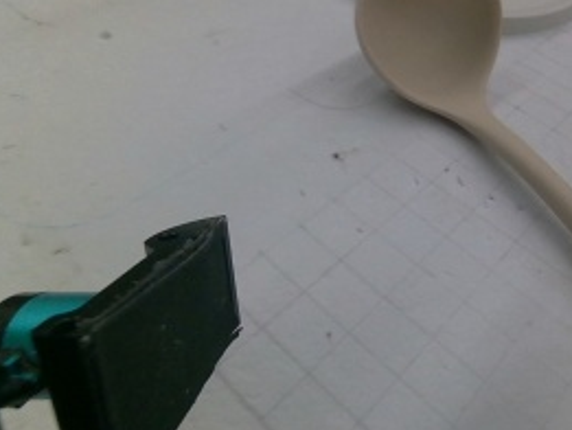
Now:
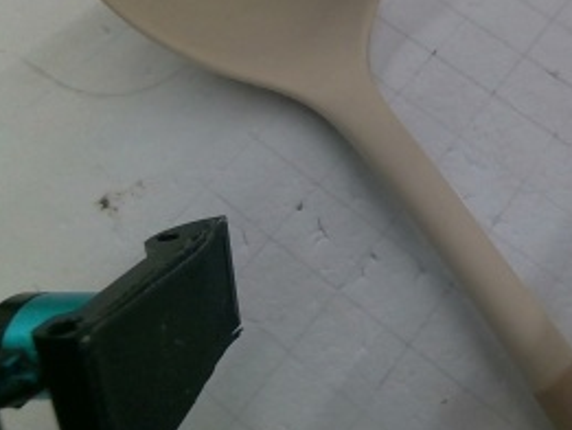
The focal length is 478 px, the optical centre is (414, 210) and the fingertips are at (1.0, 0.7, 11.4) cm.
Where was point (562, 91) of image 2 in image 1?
out of view
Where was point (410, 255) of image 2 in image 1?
[512, 200]
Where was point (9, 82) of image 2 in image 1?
[281, 97]
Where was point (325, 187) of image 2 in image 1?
[461, 162]
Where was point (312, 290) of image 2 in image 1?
[457, 209]
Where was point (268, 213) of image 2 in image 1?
[429, 171]
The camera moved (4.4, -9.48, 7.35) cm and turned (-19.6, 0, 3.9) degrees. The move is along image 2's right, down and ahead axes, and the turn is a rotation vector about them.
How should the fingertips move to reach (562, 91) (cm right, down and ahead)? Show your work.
Match in image 1: out of view, so can't triangulate
Depth by eye ≈ 15.6 cm
Right of the camera = (x - centre x) · depth / focal length = (562 - 414) · 15.6 / 478 = 4.8 cm
Down from the camera = (y - centre y) · depth / focal length = (91 - 210) · 15.6 / 478 = -3.9 cm
Offset = (right, down, depth) - fingertips = (4.8, -3.9, 15.6) - (1.0, 0.7, 11.4) = (3.8, -4.6, 4.2) cm
If I closed now, would that point be between the fingertips? no
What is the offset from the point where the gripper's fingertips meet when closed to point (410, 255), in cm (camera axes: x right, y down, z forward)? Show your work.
Match in image 1: (512, 200)
Lens distortion: small
Corrected for the turn = (512, 200) rotated by (19.6, 0, -3.9) degrees = (512, 21)
Parallax in y = 21 - 255 = -234 px
Pixels from centre = 21 - 210 = -189 px
Depth = (focal length · move down - pixels from centre · move ahead) / parallax = (478 · (-9.48) - (-189) · 7.35) / (-234) = (-4531.44 - (-1389.15)) / (-234) = -3142.29 / (-234) = 13.4 cm
Right of the camera = (x - centre x) · depth / focal length = (410 - 414) · 13.4 / 478 = -0.1 cm
Down from the camera = (y - centre y) · depth / focal length = (255 - 210) · 13.4 / 478 = 1.3 cm
Offset = (right, down, depth) - fingertips = (-0.1, 1.3, 13.4) - (1.0, 0.7, 11.4) = (-1.1, 0.6, 2.0) cm
If I closed now, would that point be between the fingertips? no
